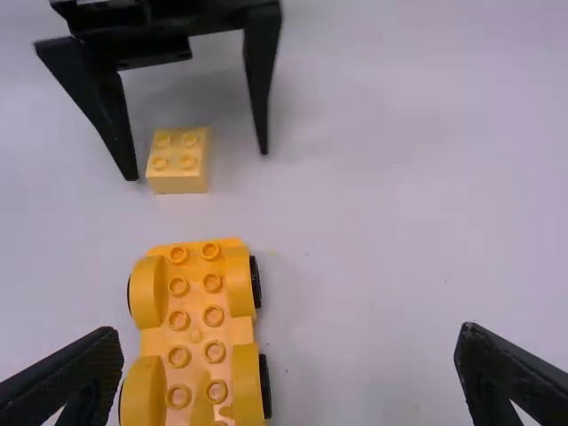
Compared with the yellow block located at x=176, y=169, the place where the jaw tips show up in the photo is lower.
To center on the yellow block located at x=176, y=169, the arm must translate left.
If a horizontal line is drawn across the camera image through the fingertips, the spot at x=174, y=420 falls below it.
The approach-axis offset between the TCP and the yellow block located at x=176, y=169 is 5 inches.
